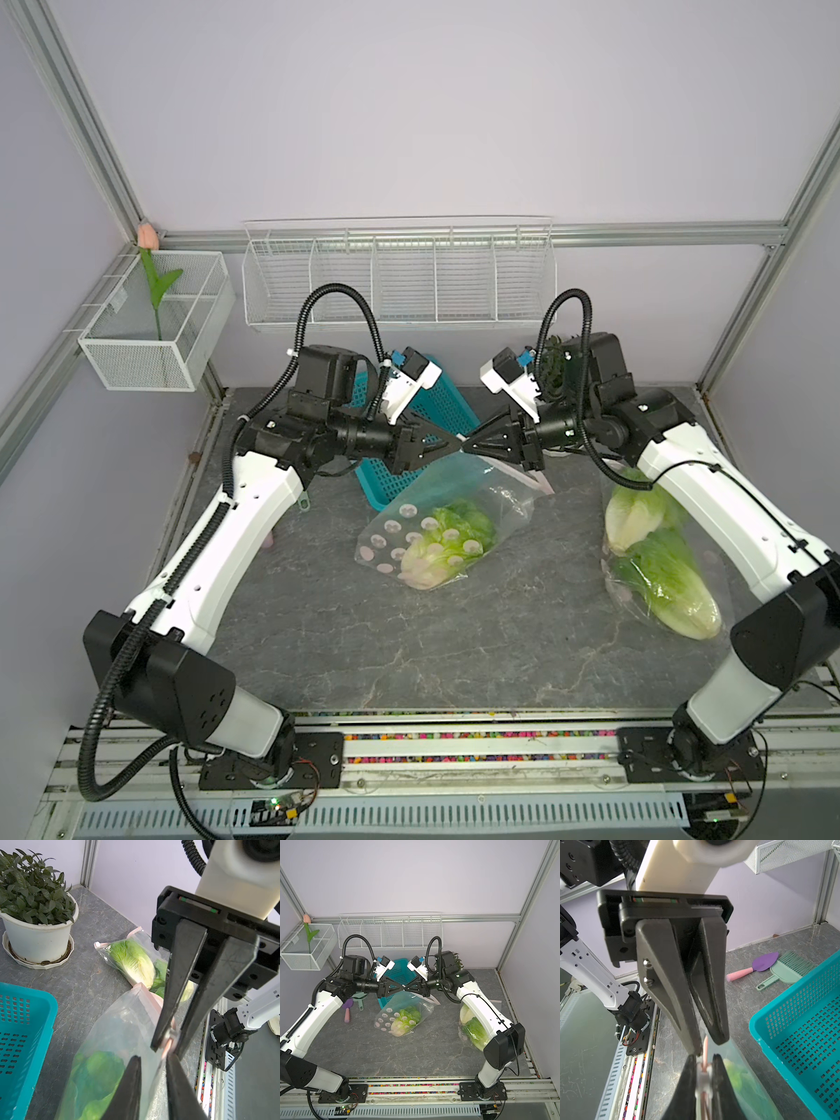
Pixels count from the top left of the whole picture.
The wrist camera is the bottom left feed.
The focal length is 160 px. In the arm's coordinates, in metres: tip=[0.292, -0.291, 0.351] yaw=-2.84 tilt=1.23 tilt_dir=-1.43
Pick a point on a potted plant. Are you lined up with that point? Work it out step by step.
Potted plant: at (37, 904)
Going straight down, the gripper lands at: (80, 1109)
Offset right in the picture: about -0.193 m
Offset up in the picture: about 0.306 m
Picture right, in the arm's axes = (cos(yaw), sin(yaw)) = (cos(-2.84), sin(-2.84)) = (-0.955, -0.297)
Picture up, in the arm's axes = (-sin(yaw), cos(yaw)) = (0.297, -0.955)
Move = offset right * picture right + offset up * picture up = -0.193 * (-0.955, -0.297) + 0.306 * (0.297, -0.955) = (0.275, -0.235) m
Goal = tip + move = (0.292, -0.291) + (0.275, -0.235) = (0.567, -0.526) m
Distance to move = sqrt(0.275^2 + (-0.235)^2) = 0.362 m
Lined up (within 0.02 m)? 0.362 >= 0.02, so no
